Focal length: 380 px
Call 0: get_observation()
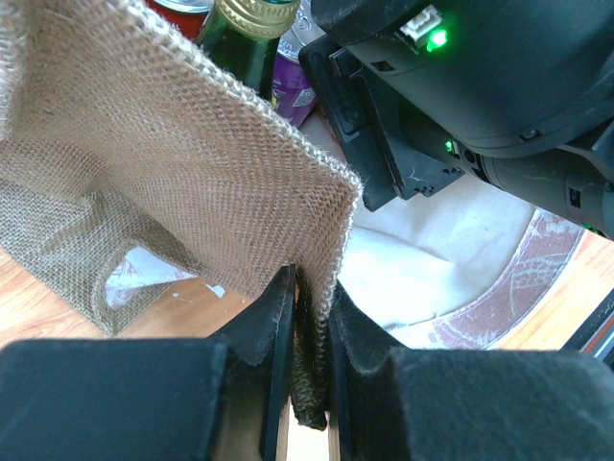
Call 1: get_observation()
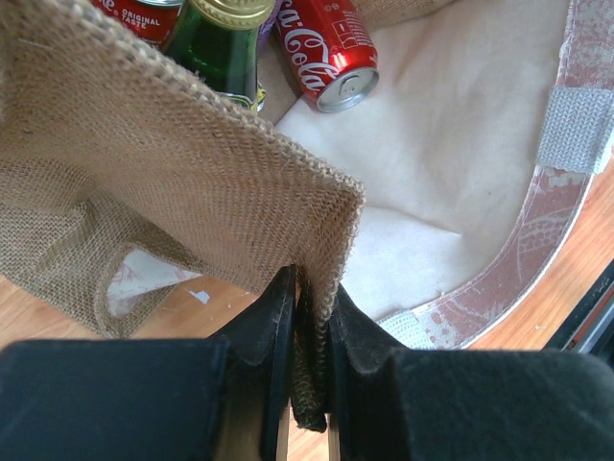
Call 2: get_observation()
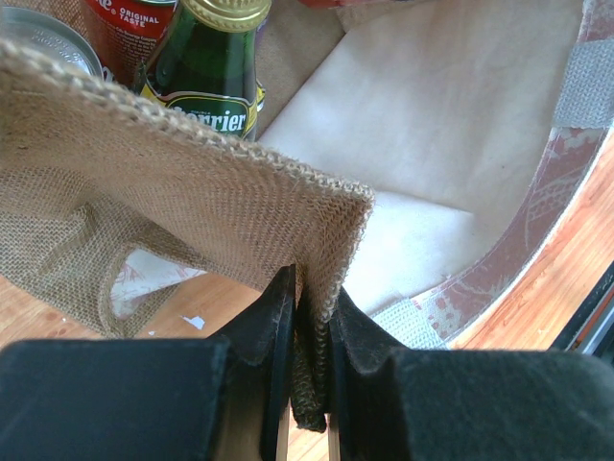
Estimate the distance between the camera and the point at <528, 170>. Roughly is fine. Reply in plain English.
0.20 m.
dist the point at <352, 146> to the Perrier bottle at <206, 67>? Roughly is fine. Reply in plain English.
approx 0.16 m
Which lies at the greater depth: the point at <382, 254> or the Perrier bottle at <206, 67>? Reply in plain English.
Probably the point at <382, 254>.
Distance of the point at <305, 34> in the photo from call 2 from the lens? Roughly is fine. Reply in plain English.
Maybe 0.30 m.
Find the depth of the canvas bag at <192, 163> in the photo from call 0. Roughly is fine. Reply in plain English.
The canvas bag at <192, 163> in the photo from call 0 sits about 0.12 m away.
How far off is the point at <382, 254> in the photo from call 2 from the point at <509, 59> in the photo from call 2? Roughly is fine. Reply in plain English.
Looks like 0.13 m.
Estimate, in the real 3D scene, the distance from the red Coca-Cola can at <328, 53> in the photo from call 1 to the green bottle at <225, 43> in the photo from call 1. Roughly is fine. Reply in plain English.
It comes to 0.15 m.
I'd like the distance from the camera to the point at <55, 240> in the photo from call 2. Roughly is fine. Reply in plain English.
About 0.21 m from the camera.
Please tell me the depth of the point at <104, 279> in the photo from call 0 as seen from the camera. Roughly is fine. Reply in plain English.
It's about 0.22 m away.
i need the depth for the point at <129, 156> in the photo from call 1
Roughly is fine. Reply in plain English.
Looks like 0.13 m.
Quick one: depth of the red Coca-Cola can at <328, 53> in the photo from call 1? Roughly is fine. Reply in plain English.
Approximately 0.26 m.
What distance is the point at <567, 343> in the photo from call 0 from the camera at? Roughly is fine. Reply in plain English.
Its depth is about 0.40 m.
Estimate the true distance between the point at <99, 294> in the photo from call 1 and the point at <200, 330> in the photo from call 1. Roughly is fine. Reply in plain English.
Approximately 0.07 m.
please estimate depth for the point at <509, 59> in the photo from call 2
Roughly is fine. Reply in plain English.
0.21 m from the camera.
